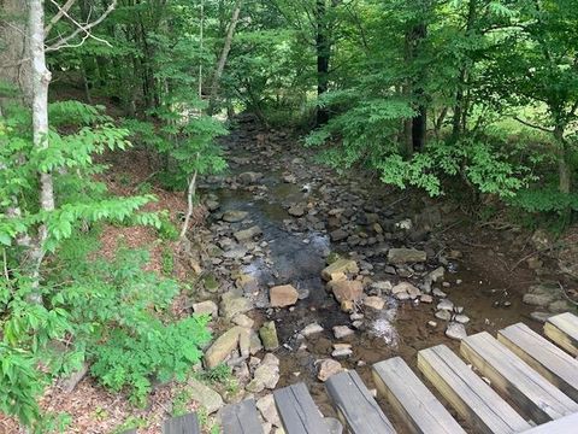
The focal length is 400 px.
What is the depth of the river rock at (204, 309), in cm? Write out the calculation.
Edges: (191, 307), (218, 309)
Actual size ≈ 38.2 cm
Size in pixels = √((218 − 191)² + (309 − 307)²) = 27 px
Distance = focal length × actual size ÷ size in pixels = 400 × 38.2 ÷ 27 = 565.9 cm
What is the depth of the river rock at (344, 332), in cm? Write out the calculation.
Edges: (334, 335), (354, 331)
Actual size ≈ 28.9 cm
Size in pixels = √((354 − 334)² + (335 − 331)²) = 20 px
Distance = focal length × actual size ÷ size in pixels = 400 × 28.9 ÷ 20 = 578.0 cm
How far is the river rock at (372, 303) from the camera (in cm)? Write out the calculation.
Edges: (363, 298), (384, 306)
Actual size ≈ 33.2 cm
Size in pixels = √((384 − 363)² + (306 − 298)²) = 22 px
Distance = focal length × actual size ÷ size in pixels = 400 × 33.2 ÷ 22 = 603.6 cm
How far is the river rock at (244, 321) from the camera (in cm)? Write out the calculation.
Edges: (232, 318), (253, 325)
Actual size ≈ 32.1 cm
Size in pixels = √((253 − 232)² + (325 − 318)²) = 22 px
Distance = focal length × actual size ÷ size in pixels = 400 × 32.1 ÷ 22 = 583.6 cm
